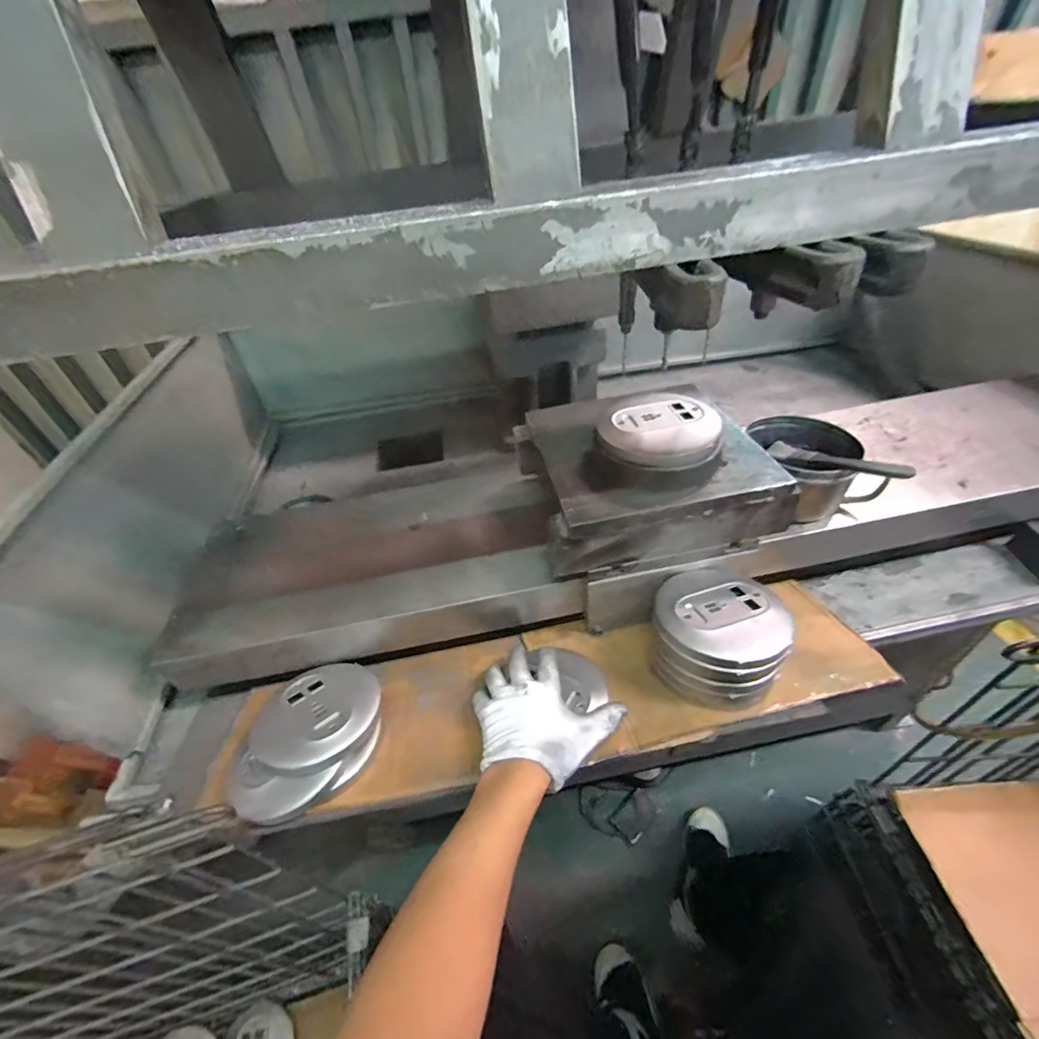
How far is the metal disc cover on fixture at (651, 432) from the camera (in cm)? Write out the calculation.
Endpoints: (595, 430), (723, 430)
Real size ≈ 14.8 cm
Size in the image = 723 - 595 = 128 px
Focal length ≈ 460 px
Distance = focal length × real size / size in the image = 460 × 14.8 / 128 = 53.2 cm
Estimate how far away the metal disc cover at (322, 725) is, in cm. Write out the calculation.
Endpoints: (245, 751), (380, 687)
Real size ≈ 16.5 cm
Size in the image = √((380 - 245)² + (751 - 687)²) = 149 px
Distance = focal length × real size / size in the image = 460 × 16.5 / 149 = 50.9 cm
